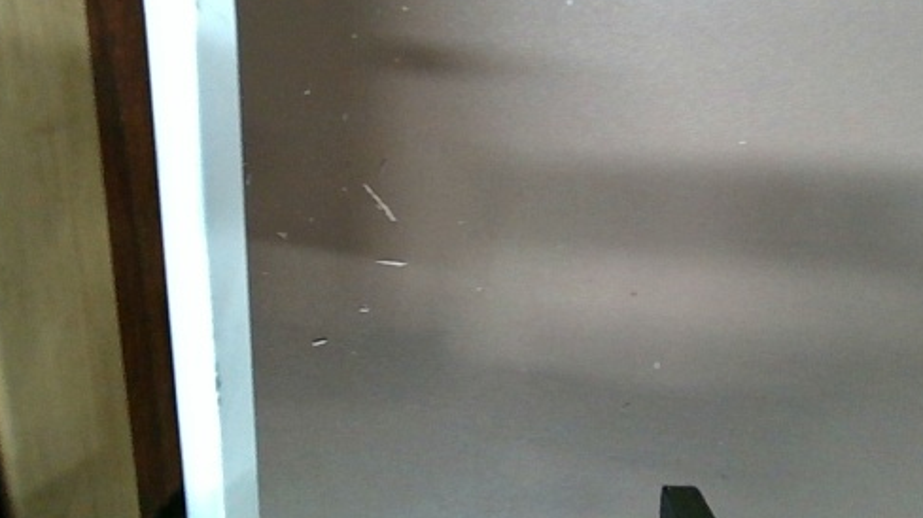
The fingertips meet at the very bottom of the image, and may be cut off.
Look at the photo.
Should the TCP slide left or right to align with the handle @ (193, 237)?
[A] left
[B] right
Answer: [A]
